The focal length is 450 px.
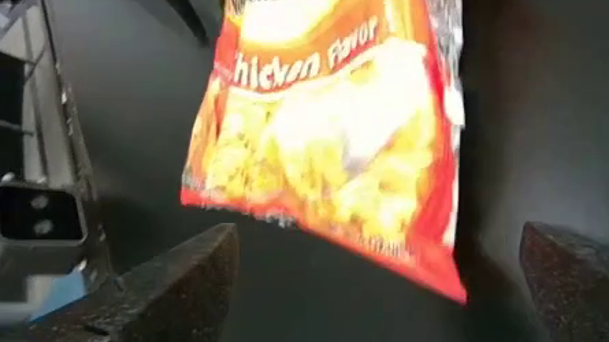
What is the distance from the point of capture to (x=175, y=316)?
78 millimetres

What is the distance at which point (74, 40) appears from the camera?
0.385m

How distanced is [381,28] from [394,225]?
0.184 feet

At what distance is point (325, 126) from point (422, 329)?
0.238 feet

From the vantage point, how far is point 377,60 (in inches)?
5.00

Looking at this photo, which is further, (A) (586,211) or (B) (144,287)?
(A) (586,211)

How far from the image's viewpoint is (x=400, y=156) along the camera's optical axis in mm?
122

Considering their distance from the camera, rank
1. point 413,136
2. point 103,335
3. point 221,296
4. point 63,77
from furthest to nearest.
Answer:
point 63,77, point 413,136, point 221,296, point 103,335

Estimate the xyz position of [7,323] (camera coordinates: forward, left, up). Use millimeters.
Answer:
(262, 163, -85)

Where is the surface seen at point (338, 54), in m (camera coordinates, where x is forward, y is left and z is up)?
(0.137, -0.011, 0.036)

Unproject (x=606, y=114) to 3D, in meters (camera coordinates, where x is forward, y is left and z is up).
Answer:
(0.116, -0.084, 0.016)

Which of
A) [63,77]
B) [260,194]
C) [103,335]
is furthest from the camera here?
[63,77]

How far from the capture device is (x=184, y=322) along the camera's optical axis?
8.1 centimetres

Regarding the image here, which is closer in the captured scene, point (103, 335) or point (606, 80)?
point (103, 335)

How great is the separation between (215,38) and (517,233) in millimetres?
150

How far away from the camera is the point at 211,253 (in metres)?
0.091

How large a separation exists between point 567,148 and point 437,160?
41mm

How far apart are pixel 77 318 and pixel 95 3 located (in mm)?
367

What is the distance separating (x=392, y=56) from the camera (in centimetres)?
12.4

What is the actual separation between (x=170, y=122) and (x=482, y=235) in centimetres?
19.1

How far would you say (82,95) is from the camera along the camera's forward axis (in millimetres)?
353

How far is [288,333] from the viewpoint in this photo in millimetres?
179
